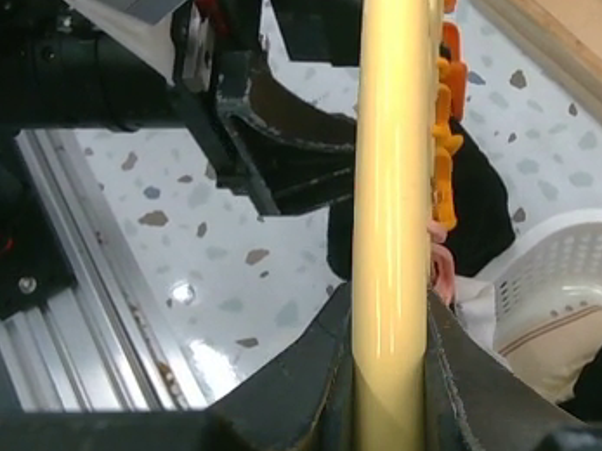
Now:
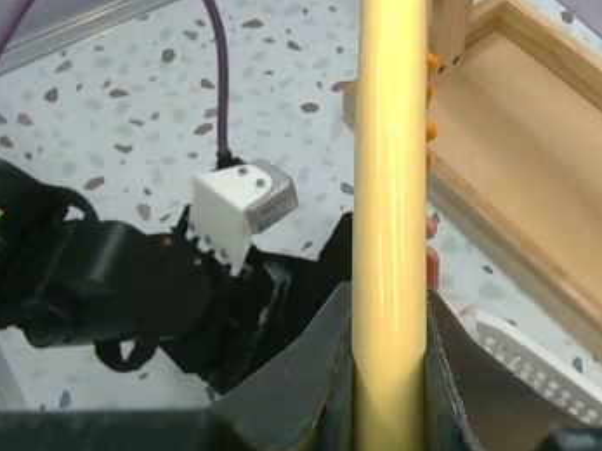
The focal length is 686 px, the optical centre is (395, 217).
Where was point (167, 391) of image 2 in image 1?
[289, 290]
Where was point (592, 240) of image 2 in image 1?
out of view
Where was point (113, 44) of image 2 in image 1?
out of view
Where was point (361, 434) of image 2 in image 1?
on the gripper
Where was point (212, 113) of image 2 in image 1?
out of view
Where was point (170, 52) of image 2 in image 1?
out of view
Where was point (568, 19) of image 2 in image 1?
out of view
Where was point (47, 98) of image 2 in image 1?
out of view
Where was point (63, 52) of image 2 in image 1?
out of view
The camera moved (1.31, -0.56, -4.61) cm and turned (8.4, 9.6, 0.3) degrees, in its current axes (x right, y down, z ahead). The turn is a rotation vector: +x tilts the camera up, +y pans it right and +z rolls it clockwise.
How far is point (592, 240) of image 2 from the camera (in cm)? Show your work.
Same point in image 1: out of view, so can't triangulate
Estimated depth ≈ 65.7 cm
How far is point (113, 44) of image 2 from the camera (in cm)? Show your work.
Same point in image 1: out of view, so can't triangulate
Estimated depth ≈ 75.6 cm
